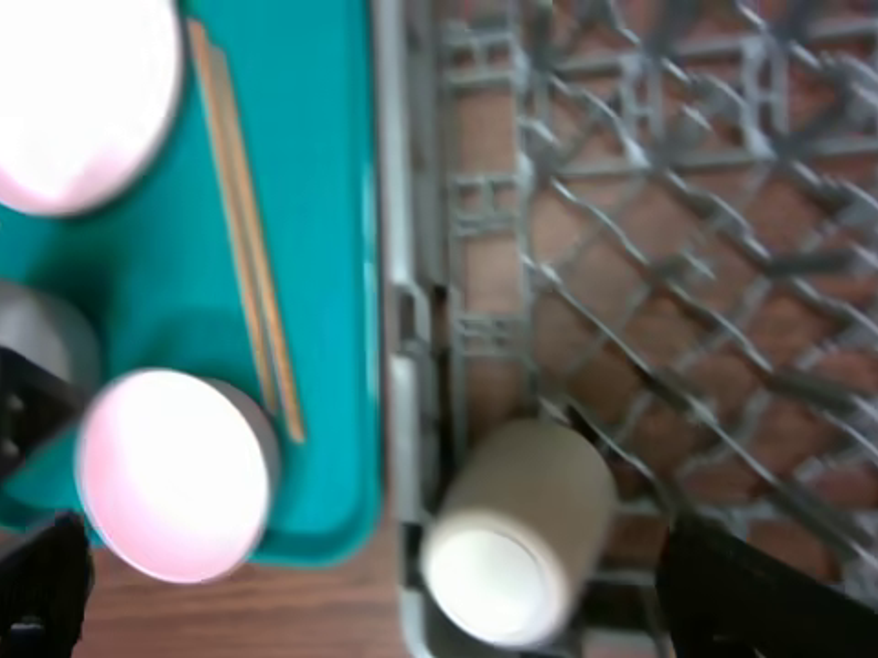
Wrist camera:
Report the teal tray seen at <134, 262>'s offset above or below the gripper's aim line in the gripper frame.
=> down by 5.0 cm
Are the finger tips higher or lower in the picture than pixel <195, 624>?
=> higher
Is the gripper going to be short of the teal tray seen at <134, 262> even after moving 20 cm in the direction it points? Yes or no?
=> yes
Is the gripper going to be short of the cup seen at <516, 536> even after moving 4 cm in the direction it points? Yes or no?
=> yes
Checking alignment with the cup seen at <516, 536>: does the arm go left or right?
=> right
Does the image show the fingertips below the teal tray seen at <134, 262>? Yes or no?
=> yes
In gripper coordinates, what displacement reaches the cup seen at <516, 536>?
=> right by 5.1 cm; down by 8.5 cm; forward by 8.9 cm
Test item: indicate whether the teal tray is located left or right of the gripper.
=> left
